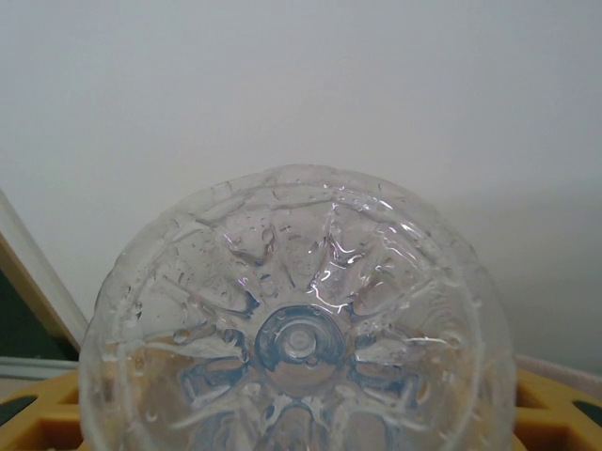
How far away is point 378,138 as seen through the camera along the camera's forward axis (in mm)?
397

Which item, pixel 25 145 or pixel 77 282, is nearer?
pixel 25 145

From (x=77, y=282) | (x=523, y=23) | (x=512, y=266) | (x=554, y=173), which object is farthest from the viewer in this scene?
(x=77, y=282)

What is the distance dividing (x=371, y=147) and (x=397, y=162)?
33 mm

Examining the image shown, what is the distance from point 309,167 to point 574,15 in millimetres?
271

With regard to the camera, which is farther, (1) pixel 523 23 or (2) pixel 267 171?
(2) pixel 267 171

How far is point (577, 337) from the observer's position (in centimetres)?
46.3

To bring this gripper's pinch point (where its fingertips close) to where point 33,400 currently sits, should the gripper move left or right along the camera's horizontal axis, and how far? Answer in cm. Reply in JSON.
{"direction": "left", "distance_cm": 4.7}

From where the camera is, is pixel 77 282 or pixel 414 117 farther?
pixel 77 282

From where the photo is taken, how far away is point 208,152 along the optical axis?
18.03 inches

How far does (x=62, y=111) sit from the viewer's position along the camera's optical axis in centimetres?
48.0

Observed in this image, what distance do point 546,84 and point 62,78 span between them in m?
0.53

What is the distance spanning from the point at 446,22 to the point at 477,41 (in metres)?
0.03

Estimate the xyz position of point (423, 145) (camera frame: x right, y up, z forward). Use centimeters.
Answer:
(13.1, 8.2, 38.9)

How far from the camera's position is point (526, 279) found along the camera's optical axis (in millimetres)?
441

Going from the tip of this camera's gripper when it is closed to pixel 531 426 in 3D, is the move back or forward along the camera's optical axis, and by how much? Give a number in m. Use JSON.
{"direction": "back", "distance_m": 0.037}

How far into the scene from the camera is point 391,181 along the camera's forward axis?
418 millimetres

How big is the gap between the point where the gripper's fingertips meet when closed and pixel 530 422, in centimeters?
5.1

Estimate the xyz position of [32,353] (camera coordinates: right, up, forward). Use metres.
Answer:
(-0.579, -0.284, 0.798)

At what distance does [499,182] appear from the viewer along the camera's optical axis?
0.39 metres

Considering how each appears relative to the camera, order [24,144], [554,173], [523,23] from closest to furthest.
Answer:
[523,23]
[554,173]
[24,144]

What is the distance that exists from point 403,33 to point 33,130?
19.57 inches

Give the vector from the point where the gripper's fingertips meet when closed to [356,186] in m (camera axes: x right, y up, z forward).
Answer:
(0.064, 0.075, 0.324)

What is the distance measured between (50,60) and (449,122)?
1.539 feet

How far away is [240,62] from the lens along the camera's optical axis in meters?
0.39

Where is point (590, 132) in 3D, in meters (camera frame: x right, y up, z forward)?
(0.273, 0.085, 0.344)

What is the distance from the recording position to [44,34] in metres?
0.43
